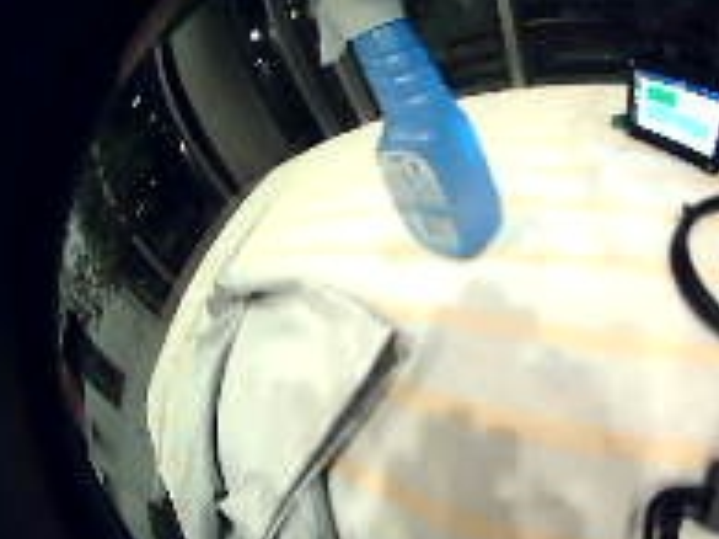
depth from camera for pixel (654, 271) The depth is 11.5 cm.
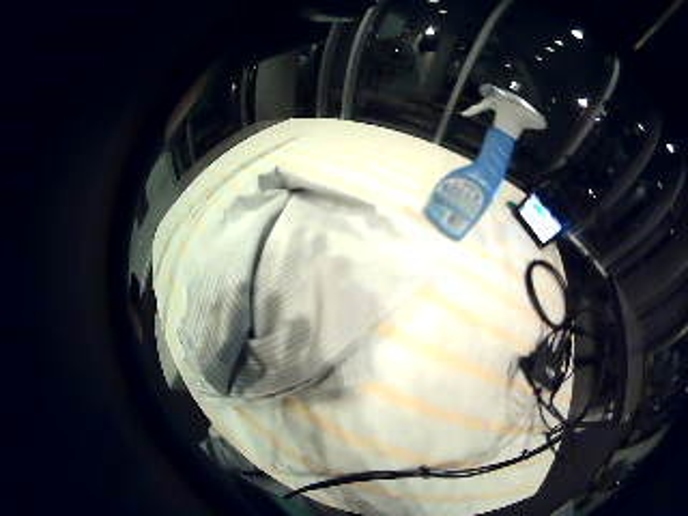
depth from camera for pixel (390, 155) The depth is 39.4 cm.
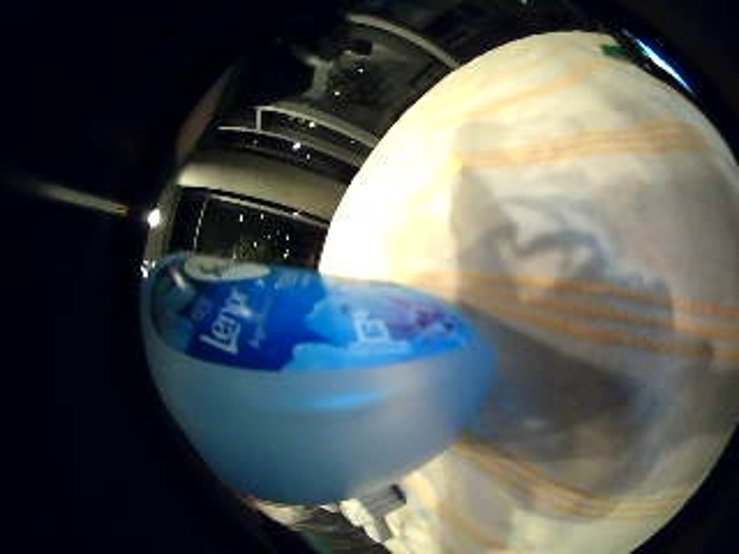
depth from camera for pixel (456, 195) The depth is 10.9 cm.
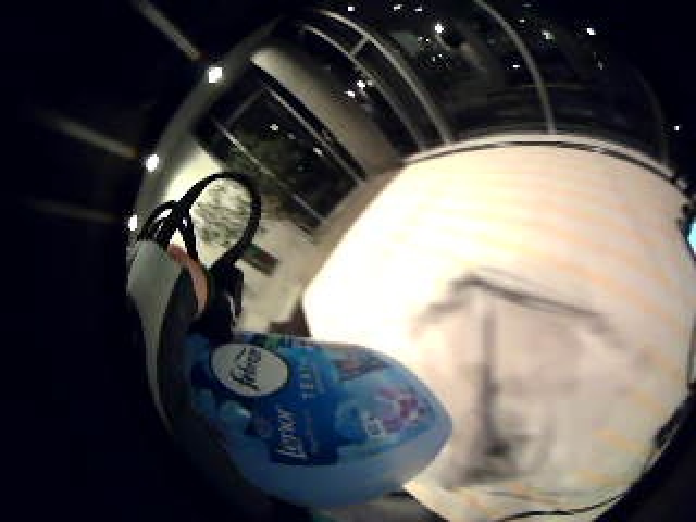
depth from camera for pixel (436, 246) The depth is 34.3 cm.
